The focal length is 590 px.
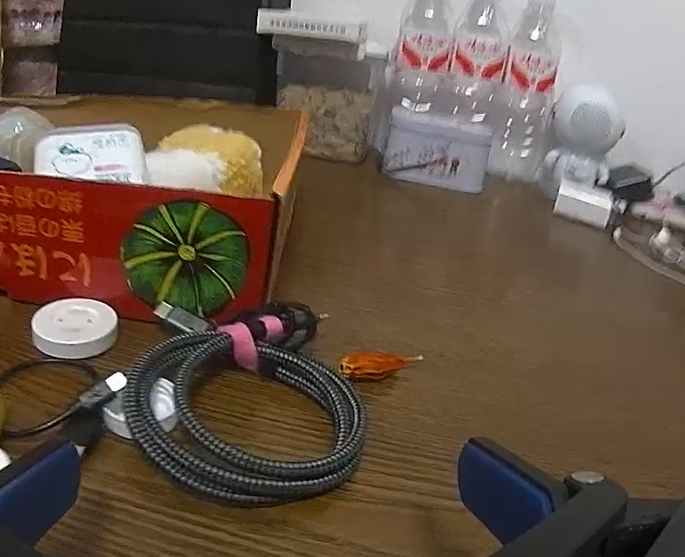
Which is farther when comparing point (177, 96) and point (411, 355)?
point (177, 96)

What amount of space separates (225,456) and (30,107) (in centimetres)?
39.2

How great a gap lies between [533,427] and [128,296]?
0.647ft

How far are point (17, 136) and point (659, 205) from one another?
0.66m

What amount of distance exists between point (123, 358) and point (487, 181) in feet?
1.59

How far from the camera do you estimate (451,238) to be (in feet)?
1.49

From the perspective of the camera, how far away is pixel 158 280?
10.34 inches

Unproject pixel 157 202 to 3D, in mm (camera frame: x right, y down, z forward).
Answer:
(-79, -33, 245)

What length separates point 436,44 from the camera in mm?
615

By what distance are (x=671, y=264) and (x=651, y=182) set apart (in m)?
0.19

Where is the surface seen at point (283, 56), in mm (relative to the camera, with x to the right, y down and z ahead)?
(-56, -227, 576)

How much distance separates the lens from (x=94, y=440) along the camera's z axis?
0.640 feet

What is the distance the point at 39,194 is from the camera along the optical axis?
0.793ft

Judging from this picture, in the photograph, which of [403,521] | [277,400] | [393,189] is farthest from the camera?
[393,189]

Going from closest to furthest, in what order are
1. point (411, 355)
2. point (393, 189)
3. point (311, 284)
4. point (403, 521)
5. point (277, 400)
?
point (403, 521) < point (277, 400) < point (411, 355) < point (311, 284) < point (393, 189)

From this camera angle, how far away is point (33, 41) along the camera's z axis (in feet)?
1.95

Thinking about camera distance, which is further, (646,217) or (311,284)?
(646,217)

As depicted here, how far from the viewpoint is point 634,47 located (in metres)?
0.61

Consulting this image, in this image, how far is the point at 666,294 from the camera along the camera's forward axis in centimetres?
43.1

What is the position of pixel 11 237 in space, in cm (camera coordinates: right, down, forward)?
(-15.6, -2.1, 25.1)

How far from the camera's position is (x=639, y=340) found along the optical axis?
0.36 meters

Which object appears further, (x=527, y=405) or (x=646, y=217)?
(x=646, y=217)

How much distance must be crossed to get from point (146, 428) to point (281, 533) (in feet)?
0.19
